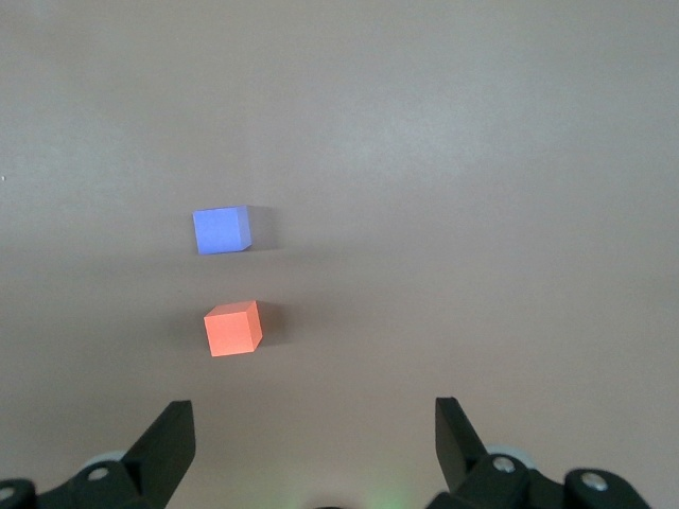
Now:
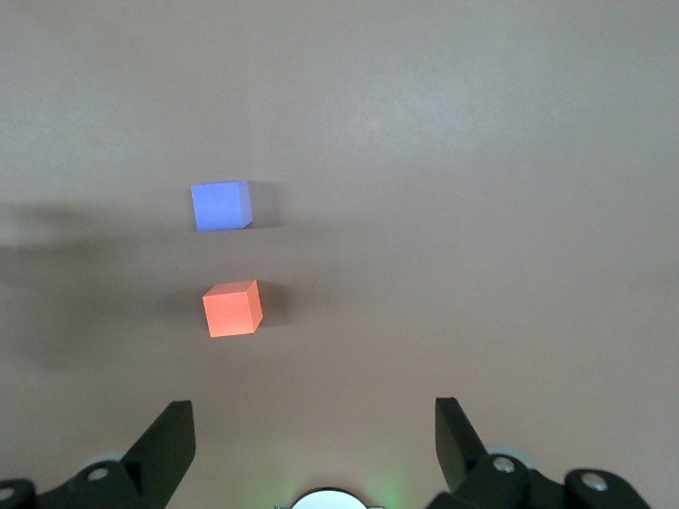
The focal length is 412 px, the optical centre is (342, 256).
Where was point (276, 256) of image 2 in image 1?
[274, 277]
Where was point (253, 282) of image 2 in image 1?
[252, 303]
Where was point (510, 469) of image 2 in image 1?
on the gripper
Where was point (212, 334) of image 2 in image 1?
[213, 353]
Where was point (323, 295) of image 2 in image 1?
[320, 314]
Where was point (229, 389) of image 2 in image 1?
[230, 409]
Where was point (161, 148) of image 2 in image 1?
[165, 177]
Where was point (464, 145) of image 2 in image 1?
[451, 169]
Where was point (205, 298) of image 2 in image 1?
[206, 319]
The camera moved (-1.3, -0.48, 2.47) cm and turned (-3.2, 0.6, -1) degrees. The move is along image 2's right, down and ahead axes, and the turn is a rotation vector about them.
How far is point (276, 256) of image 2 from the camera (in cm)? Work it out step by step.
Same point in image 1: (274, 277)
Lens distortion: small
Corrected for the turn = (274, 277) rotated by (3.2, -0.6, 1) degrees = (269, 253)
Parallax in x = 269 − 276 = -7 px, too small to triangulate
Depth ≈ 60.1 cm
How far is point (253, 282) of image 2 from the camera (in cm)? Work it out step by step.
Same point in image 1: (252, 303)
Lens distortion: small
Corrected for the turn = (252, 303) rotated by (3.2, -0.6, 1) degrees = (247, 278)
Parallax in x = 247 − 253 = -6 px, too small to triangulate
Depth ≈ 59.5 cm
